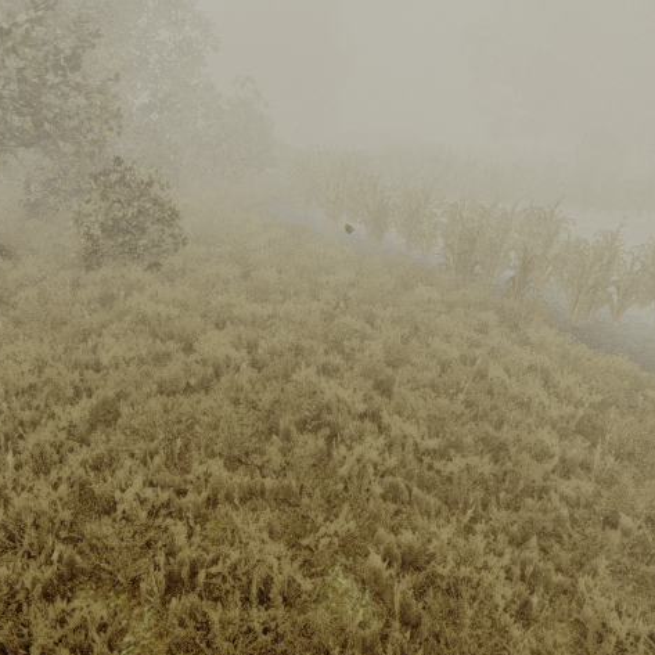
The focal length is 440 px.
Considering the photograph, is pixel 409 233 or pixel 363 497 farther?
pixel 409 233

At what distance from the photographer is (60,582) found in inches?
144

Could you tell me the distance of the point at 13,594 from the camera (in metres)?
3.55

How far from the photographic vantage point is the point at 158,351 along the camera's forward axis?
262 inches

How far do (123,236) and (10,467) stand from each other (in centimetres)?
635

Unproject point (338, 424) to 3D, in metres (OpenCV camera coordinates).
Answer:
(0.11, 1.18, 5.61)

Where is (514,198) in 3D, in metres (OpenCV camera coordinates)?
(8.50, -5.99, 20.82)

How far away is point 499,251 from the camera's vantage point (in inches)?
420

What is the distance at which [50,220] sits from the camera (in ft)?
40.4

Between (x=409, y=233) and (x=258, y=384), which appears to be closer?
(x=258, y=384)

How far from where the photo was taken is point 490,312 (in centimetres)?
859

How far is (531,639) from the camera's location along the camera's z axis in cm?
359

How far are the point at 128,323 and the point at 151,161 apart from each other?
11687mm

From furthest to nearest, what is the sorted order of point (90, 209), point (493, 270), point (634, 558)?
point (493, 270), point (90, 209), point (634, 558)

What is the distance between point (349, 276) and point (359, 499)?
5560mm

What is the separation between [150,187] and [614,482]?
29.1 feet

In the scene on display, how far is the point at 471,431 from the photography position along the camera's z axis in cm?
549

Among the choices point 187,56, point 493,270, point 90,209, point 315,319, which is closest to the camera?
point 315,319

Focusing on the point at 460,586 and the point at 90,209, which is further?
the point at 90,209

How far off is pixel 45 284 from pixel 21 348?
282 centimetres

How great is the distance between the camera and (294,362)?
605cm
